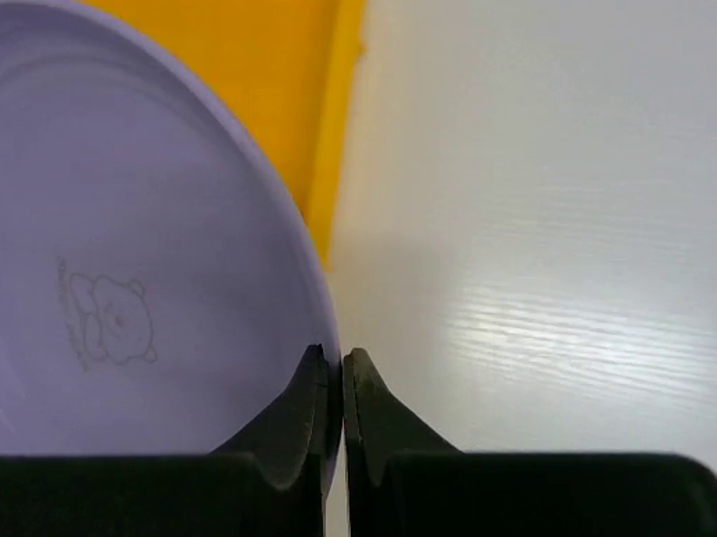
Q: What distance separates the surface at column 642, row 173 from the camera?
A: around 29.5 centimetres
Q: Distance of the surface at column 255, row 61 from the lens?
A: around 32.4 centimetres
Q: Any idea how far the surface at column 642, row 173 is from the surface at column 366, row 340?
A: around 17.3 centimetres
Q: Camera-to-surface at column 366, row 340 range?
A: around 30.5 centimetres
